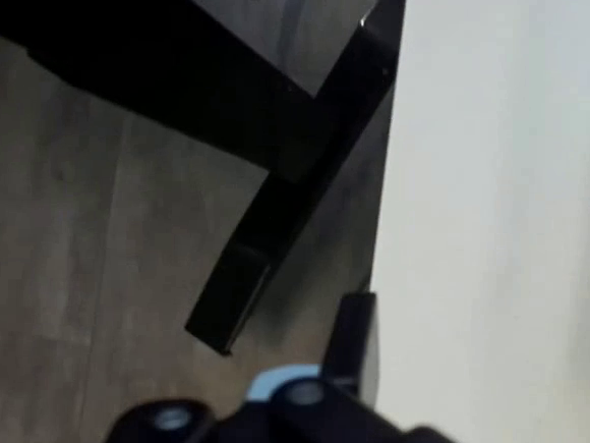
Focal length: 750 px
From the camera, how far is the spot at pixel column 27, row 274 (meters)?
Somewhere near 1.399 m.
how far is the spot at pixel column 27, row 274 from the spot at pixel column 492, row 185 in real life
Give it in meters.
About 1.275 m.
What distance separates the spot at pixel column 51, row 98 from the spot at pixel column 471, row 318 (meters)?
My estimate is 1.287 m.
Is the spot at pixel column 380, row 129 less than 3 m from the camera? Answer yes or no.
yes
For this image, determine the depth of the spot at pixel column 62, row 290. Give it in meters.
About 1.372 m from the camera.
